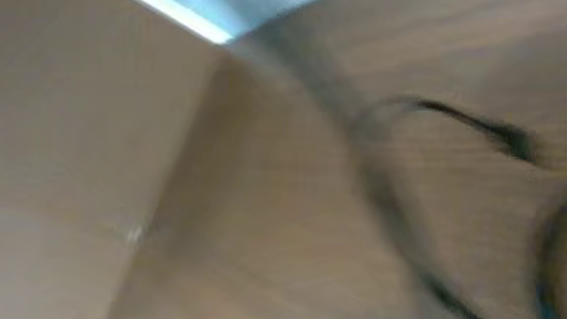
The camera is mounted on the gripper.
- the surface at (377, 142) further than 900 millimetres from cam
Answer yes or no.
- No.
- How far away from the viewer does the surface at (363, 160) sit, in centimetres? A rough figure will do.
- 43 centimetres.
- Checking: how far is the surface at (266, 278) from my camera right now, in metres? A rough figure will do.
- 0.49 metres.
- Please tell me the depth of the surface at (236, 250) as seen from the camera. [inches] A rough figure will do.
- 23 inches.
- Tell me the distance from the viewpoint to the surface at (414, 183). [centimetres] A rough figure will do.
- 36 centimetres.
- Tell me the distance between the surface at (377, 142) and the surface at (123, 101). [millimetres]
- 628 millimetres.
